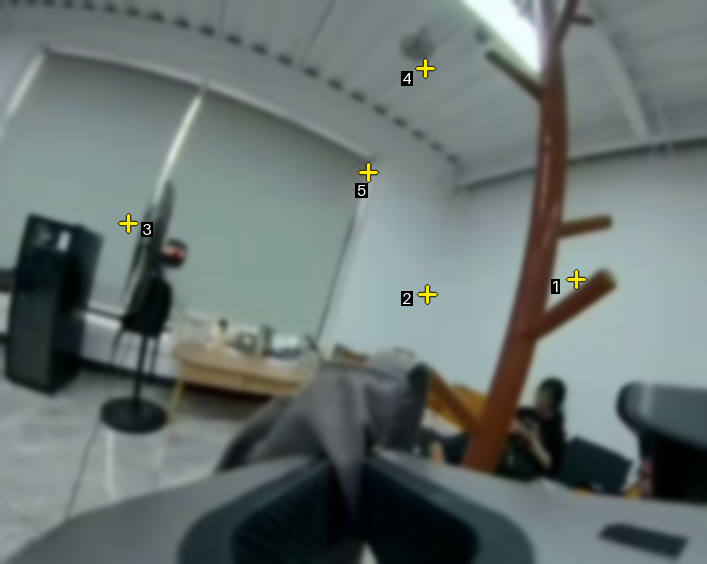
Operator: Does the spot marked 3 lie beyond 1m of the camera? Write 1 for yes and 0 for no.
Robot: 1
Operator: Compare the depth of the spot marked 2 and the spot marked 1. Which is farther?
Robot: The spot marked 2.
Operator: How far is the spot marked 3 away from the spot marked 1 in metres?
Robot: ~3.53m.
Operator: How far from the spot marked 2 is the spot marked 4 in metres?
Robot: ~2.09m.
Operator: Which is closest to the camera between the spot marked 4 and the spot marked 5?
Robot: The spot marked 4.
